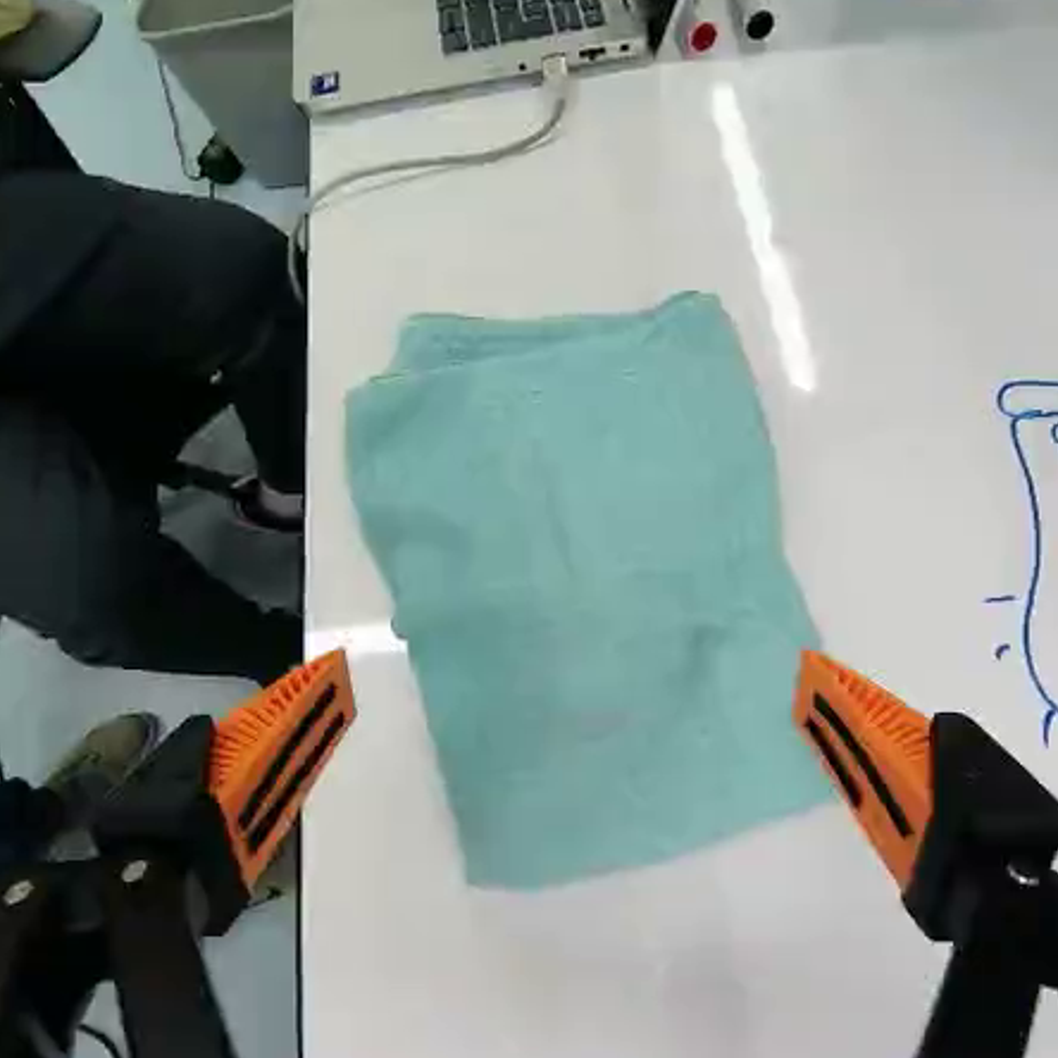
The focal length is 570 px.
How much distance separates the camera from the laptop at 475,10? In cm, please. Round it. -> ~36 centimeters
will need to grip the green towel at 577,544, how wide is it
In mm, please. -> ~168 millimeters
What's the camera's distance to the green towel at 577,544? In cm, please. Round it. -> ~24 centimeters
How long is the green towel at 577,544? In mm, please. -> ~243 millimeters
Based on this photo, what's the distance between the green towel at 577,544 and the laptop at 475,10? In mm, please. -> ~370 millimeters
